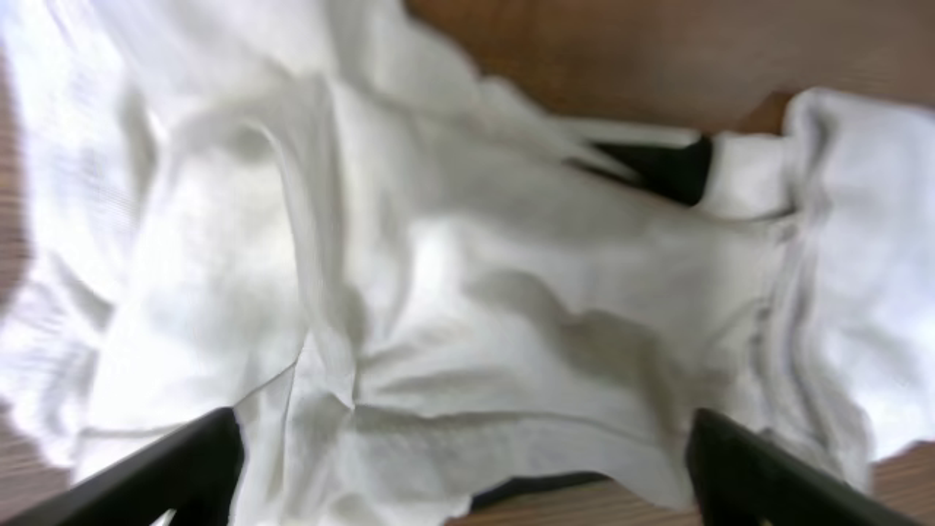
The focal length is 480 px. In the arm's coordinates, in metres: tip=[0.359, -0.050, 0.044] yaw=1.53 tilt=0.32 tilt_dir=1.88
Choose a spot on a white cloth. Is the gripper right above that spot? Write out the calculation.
White cloth: at (462, 319)
Going straight down, the gripper lands at: (415, 326)
Error right in the picture ≈ 0.013 m
Error up in the picture ≈ 0.002 m
Picture right, in the arm's axes = (cos(yaw), sin(yaw)) = (cos(1.53), sin(1.53)) = (0.041, 0.999)
Picture up, in the arm's axes = (-sin(yaw), cos(yaw)) = (-0.999, 0.041)
Move = error right × picture right + error up × picture up = 0.013 × (0.041, 0.999) + 0.002 × (-0.999, 0.041) = (-0.001, 0.013) m
Target = tip + move = (0.359, -0.050) + (-0.001, 0.013) = (0.358, -0.037) m
Distance to move = √((-0.001)² + 0.013²) = 0.013 m
Lined up (within 0.02 m)? 0.013 < 0.02, so yes
